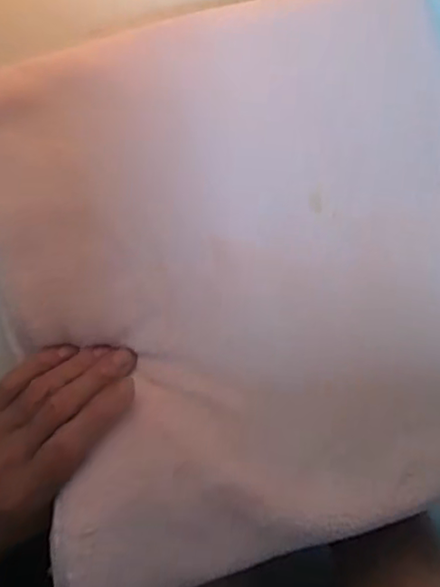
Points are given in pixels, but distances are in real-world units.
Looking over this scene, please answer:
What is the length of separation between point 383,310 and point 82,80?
0.800ft

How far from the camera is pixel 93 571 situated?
14.00 inches

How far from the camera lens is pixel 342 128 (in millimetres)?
334

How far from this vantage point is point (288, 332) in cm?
36.6

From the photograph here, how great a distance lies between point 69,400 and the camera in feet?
1.167

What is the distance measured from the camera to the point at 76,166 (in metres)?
0.337

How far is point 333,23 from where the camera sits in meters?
0.323

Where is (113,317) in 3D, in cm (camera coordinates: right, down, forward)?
(-6.6, 1.1, 36.6)

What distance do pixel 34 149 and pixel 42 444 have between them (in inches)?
6.64

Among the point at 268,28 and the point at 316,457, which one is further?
the point at 316,457

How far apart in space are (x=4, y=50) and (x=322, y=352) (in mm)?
299

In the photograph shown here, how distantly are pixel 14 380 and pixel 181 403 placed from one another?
0.101 metres

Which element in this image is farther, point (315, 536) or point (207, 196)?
point (315, 536)

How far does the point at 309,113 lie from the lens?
0.335m

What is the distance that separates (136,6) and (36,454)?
0.286 meters

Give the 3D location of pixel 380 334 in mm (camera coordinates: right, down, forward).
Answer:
(107, 25, 369)

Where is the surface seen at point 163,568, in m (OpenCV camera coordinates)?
(-0.029, 0.148, 0.366)

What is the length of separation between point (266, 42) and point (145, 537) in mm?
304

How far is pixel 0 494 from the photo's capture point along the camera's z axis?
35.4 centimetres

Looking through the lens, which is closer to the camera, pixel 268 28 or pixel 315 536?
pixel 268 28

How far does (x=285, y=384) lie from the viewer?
1.217ft
